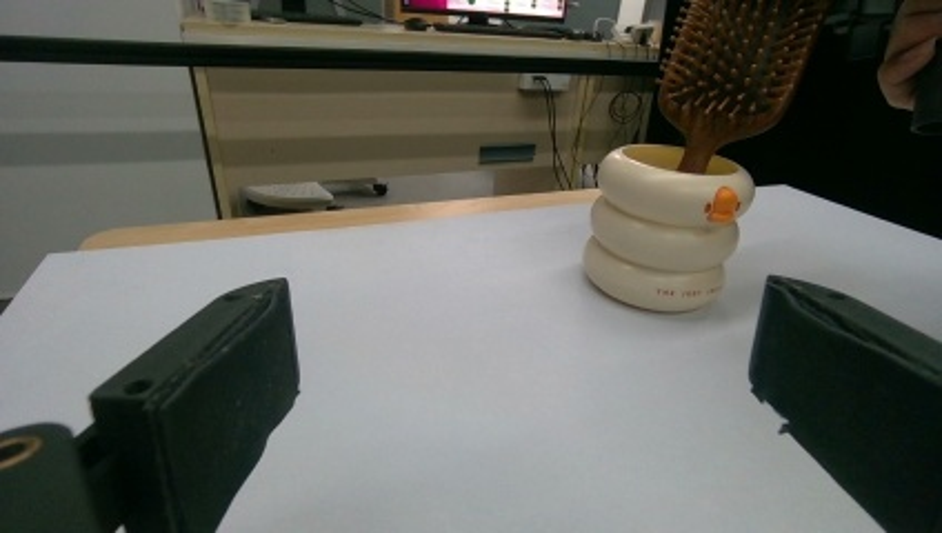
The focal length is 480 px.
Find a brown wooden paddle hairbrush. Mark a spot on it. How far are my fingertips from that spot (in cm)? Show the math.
Where the fingertips would meet: at (512, 298), depth: about 11.4 cm
Brown wooden paddle hairbrush: at (736, 58), depth: about 30.5 cm
Forward = object depth - fingertip depth = 30.5 - 11.4 = 19.1 cm
Right of the fingertips: about 15.9 cm
Down from the fingertips: about -14.0 cm
Distance = sqrt(forward^2 + right^2 + down^2) = sqrt(19.1^2 + 15.9^2 + (-14.0)^2) = 28.5 cm
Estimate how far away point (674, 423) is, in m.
0.25
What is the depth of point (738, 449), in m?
0.23
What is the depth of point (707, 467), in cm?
22.2
